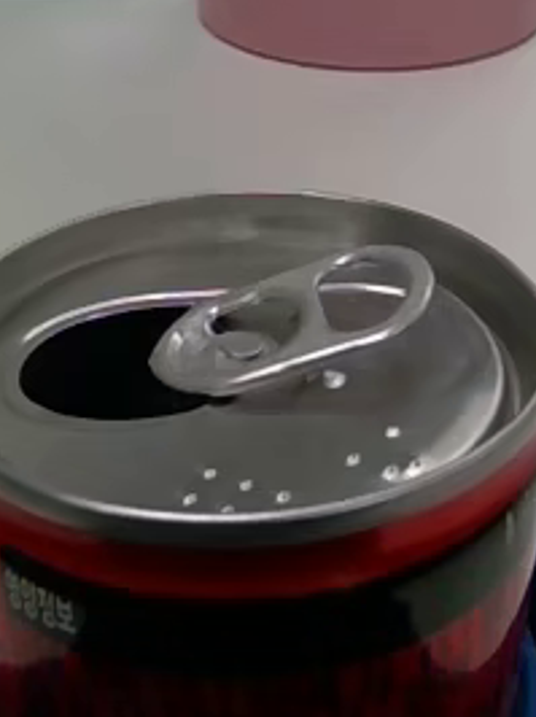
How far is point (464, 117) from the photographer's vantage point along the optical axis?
0.357m

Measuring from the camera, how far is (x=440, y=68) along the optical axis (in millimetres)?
391

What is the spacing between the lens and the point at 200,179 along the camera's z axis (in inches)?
12.85

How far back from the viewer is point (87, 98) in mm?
374

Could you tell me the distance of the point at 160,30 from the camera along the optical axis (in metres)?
0.428

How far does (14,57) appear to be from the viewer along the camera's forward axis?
15.99 inches

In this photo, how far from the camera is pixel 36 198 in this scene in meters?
0.319

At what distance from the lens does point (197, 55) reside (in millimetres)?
405
